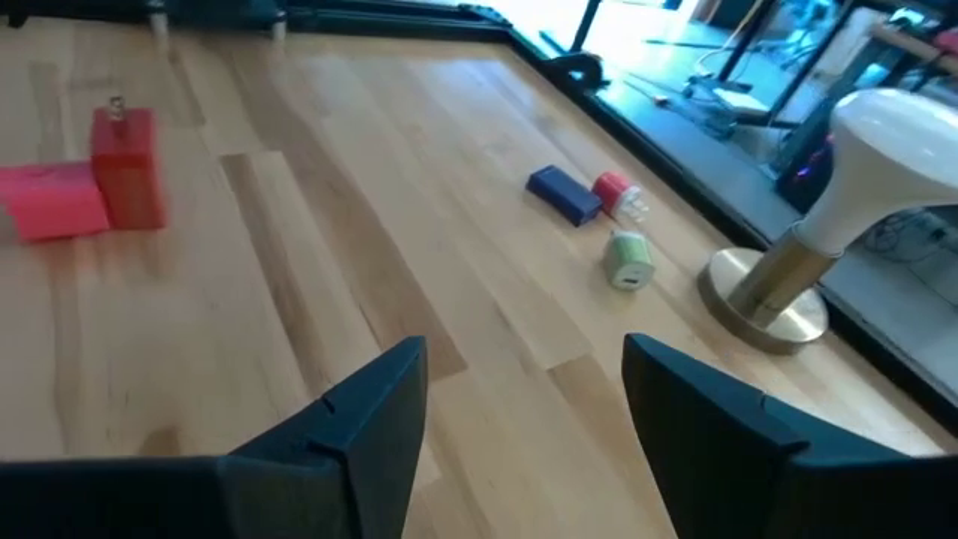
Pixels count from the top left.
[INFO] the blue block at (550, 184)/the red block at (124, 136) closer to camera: The red block
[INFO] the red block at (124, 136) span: 0.061 m
